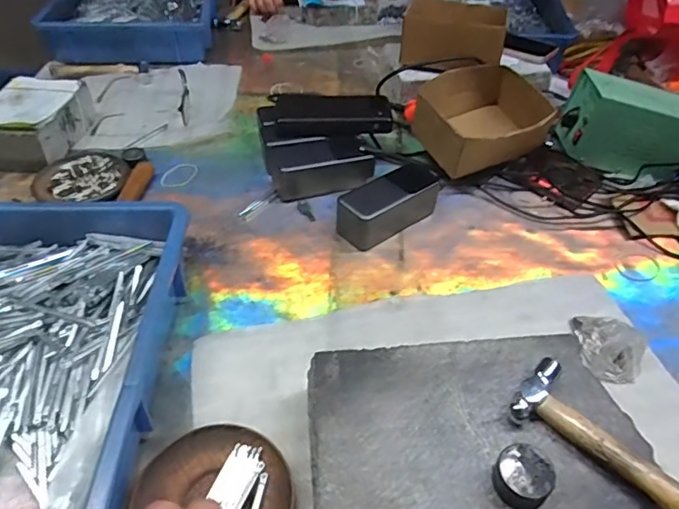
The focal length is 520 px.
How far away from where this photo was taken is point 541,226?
0.642 metres

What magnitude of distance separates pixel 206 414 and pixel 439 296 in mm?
258

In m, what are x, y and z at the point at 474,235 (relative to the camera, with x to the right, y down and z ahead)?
(0.166, -0.023, 0.633)

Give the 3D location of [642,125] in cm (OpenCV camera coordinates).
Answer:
(40.6, -17.2, 68.0)

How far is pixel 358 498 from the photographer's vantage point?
0.349m

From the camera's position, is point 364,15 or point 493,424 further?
point 364,15

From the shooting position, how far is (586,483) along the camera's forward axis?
360 millimetres

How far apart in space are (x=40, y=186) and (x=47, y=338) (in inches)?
10.94

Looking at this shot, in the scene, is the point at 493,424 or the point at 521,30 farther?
the point at 521,30

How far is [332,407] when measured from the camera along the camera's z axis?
397 mm

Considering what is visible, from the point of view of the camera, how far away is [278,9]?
1.142 metres

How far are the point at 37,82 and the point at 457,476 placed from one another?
0.760 meters

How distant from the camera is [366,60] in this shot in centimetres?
98.4

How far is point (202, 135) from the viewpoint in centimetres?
77.8

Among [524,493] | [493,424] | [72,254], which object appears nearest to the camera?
[524,493]

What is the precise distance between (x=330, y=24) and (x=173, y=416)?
907 millimetres

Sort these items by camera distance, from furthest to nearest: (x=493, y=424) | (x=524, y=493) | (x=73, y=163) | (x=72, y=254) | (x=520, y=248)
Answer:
(x=73, y=163), (x=520, y=248), (x=72, y=254), (x=493, y=424), (x=524, y=493)

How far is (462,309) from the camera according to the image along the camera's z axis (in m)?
0.547

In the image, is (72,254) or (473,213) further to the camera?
(473,213)

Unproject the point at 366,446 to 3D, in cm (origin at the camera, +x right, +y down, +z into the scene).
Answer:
(2.0, 13.9, 37.6)

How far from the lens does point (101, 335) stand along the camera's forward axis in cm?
47.1

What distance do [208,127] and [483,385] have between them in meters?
0.572

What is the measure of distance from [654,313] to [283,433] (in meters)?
0.407
